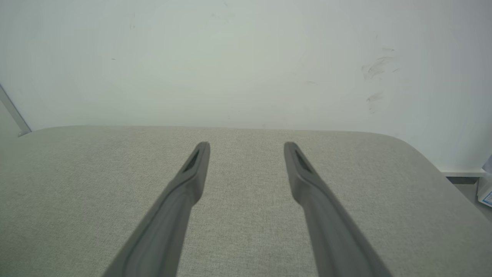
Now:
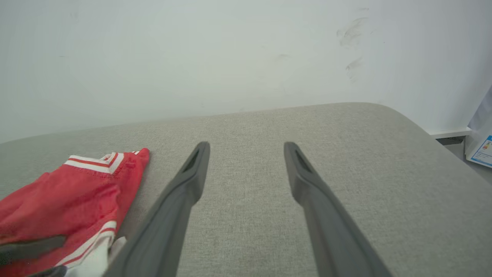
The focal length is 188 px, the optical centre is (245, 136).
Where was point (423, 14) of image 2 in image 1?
[444, 59]
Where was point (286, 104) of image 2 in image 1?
[306, 125]
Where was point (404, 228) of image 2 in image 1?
[409, 249]
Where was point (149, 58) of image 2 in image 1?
[189, 70]
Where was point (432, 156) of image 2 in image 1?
[441, 192]
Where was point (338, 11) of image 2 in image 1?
[365, 49]
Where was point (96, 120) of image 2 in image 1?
[130, 118]
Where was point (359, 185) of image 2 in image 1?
[372, 208]
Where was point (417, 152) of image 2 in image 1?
[427, 187]
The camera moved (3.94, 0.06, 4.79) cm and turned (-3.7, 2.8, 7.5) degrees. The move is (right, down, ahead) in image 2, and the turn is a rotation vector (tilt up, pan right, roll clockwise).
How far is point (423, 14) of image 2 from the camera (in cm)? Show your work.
Same point in image 1: (444, 59)
Lens distortion: too large to triangulate
Estimated depth ≈ 47.8 cm
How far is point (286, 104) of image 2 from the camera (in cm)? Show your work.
Same point in image 1: (306, 125)
Lens distortion: small
With the camera's turn undone = (306, 125) rotated by (3.7, -2.8, -7.5) degrees = (294, 106)
Disparity in x = 294 - 286 = 8 px, too small to triangulate
Estimated depth ≈ 63.4 cm
